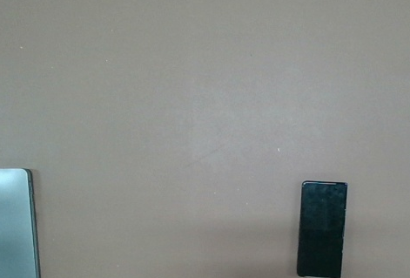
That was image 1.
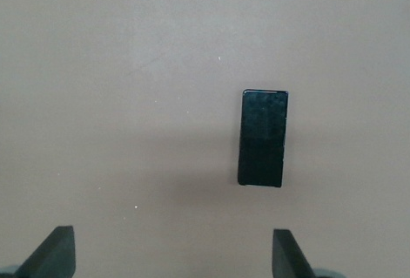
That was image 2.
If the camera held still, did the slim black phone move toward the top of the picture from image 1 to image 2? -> yes
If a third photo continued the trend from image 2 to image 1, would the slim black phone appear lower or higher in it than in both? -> lower
